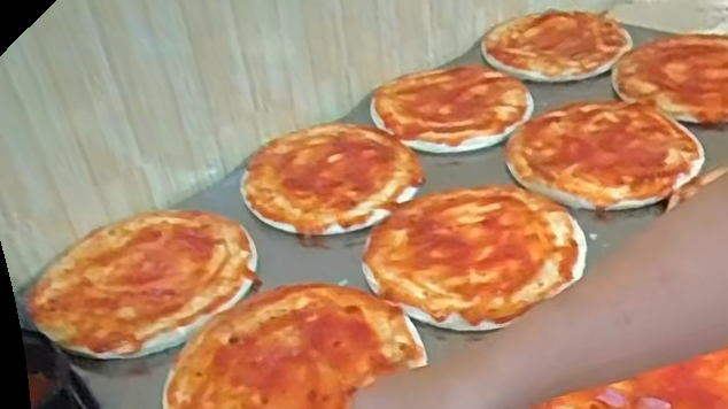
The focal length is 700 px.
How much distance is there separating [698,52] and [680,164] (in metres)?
0.265

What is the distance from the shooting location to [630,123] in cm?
80.9

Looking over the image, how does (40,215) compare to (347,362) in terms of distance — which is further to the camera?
(40,215)

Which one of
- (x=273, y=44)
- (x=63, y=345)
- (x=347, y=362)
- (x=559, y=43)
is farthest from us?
(x=559, y=43)

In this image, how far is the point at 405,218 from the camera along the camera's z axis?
71.6 cm

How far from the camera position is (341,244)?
756 millimetres

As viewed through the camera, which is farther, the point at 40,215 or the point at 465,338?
the point at 40,215

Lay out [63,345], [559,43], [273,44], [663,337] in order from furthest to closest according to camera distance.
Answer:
1. [559,43]
2. [273,44]
3. [63,345]
4. [663,337]

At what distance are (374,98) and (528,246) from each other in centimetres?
36.9

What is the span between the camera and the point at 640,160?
2.449 feet

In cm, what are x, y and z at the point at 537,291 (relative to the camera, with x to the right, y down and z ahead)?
(15.0, 7.5, 60.3)

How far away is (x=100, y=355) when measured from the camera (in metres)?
0.611

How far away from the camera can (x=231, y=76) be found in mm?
858

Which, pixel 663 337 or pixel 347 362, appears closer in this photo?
pixel 663 337

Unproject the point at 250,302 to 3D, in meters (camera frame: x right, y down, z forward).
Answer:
(-0.101, 0.088, 0.628)

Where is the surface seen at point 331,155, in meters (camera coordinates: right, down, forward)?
(-0.039, -0.058, 0.840)

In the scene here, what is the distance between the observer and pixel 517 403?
0.355 metres

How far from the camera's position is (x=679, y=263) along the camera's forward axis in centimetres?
33.6

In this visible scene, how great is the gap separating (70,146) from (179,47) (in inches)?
6.63

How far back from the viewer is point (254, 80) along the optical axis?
2.875ft

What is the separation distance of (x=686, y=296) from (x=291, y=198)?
1.648 ft

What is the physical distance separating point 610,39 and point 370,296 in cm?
59.1

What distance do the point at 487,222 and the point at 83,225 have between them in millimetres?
434
